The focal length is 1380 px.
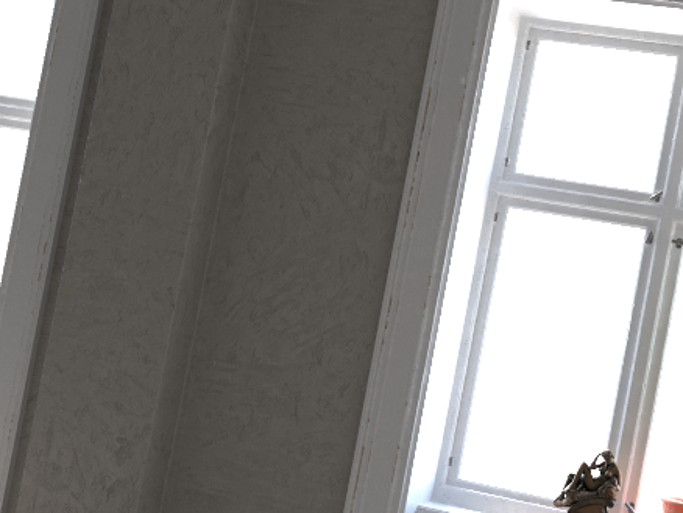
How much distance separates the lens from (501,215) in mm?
5201

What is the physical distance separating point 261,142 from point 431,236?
750 millimetres

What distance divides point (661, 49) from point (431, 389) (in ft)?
5.00

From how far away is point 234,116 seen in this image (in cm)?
514

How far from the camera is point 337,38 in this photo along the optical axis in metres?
5.05

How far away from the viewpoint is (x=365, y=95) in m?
5.00

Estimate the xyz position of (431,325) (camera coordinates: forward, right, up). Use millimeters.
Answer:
(4812, 314, -240)

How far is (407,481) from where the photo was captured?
4802 mm

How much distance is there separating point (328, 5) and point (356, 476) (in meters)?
1.71

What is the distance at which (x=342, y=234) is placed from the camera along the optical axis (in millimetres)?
4972

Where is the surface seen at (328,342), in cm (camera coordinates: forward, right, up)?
(495, -5, -31)

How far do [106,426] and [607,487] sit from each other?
1790mm

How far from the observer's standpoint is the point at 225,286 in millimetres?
5094

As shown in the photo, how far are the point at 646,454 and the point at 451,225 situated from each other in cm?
111

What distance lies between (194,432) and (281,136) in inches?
44.5

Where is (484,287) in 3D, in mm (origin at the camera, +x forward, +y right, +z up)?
(5194, 540, -118)

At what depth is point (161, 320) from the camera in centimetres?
494

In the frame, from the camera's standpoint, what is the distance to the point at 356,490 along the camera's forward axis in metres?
4.83
